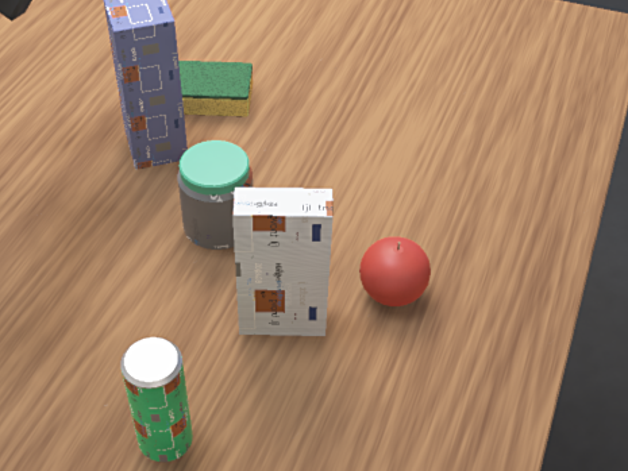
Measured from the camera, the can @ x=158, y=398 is 29.9 inches away.
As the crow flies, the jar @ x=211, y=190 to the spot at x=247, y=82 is 10.9 inches.
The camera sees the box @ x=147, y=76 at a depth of 40.5 inches.
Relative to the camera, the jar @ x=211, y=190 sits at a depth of 37.8 inches.
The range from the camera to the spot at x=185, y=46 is 51.3 inches.
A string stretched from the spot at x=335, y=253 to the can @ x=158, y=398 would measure 13.3 inches.
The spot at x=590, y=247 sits 41.3 inches from the camera.
